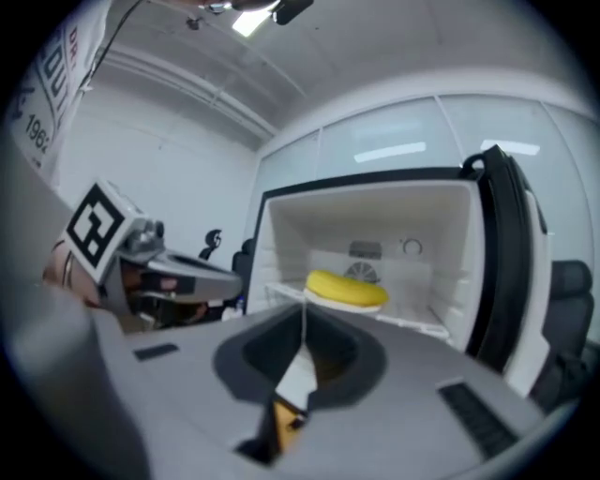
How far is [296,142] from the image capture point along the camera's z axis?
1.46 meters

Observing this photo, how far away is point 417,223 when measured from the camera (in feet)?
0.81

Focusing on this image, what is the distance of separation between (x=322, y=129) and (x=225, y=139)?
1.43 metres

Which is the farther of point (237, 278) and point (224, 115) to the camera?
point (224, 115)

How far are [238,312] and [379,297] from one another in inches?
43.92

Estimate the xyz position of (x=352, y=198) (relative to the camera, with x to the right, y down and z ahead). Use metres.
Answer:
(0.082, -0.063, 0.221)

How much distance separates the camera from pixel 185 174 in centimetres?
132.5

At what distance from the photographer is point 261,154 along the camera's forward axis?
6.315 ft

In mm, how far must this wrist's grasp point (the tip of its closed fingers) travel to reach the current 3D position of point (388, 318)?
169

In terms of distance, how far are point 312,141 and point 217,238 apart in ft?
4.45

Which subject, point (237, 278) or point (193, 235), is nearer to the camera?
point (237, 278)

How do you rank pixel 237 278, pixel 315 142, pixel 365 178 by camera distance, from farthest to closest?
1. pixel 315 142
2. pixel 365 178
3. pixel 237 278

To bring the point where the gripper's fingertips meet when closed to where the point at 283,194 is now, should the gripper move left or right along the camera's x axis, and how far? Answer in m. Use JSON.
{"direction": "left", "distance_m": 0.031}

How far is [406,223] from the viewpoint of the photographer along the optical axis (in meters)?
0.27

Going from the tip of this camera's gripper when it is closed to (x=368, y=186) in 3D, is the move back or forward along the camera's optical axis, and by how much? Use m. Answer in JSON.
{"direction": "forward", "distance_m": 0.076}

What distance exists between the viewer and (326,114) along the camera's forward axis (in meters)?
1.22

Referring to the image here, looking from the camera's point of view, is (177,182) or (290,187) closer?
(290,187)

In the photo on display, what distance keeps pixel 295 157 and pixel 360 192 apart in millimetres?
1450

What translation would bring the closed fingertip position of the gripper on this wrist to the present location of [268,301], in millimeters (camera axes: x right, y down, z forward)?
(-75, 105, 214)

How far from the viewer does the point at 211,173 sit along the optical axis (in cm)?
155.2

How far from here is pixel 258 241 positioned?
0.991 ft

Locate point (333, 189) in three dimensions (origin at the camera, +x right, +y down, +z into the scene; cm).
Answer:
(4.9, -7.4, 21.5)

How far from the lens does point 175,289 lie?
0.10m

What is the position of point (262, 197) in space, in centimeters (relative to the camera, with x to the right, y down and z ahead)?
(-9.4, -9.4, 32.6)

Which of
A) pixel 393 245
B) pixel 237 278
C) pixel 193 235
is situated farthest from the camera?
pixel 193 235

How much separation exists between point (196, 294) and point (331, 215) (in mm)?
279

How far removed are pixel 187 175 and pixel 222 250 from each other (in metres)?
1.04
